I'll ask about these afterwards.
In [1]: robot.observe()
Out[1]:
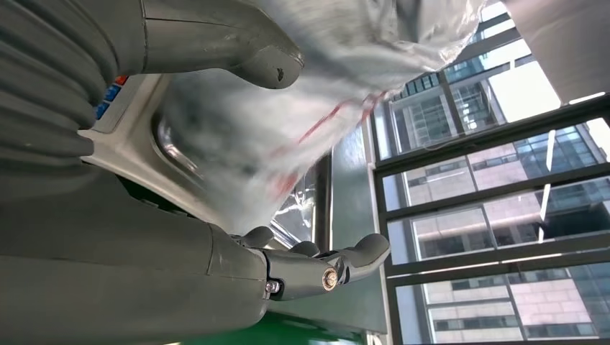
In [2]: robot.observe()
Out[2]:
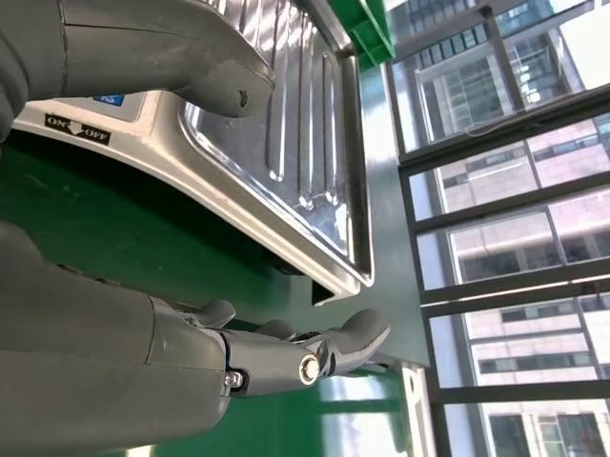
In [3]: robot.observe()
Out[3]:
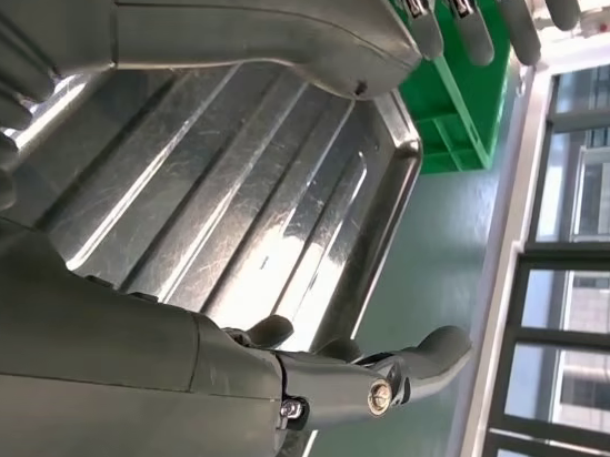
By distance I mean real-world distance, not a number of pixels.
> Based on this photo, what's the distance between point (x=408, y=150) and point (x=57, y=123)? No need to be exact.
About 0.28 metres
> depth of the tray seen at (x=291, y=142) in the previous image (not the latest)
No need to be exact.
About 0.34 metres
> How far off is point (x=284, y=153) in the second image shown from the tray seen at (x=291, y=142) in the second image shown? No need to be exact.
About 0.02 metres
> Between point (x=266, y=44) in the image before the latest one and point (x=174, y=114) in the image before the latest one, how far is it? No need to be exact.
About 0.18 metres
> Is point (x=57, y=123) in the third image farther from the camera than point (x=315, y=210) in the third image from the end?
No
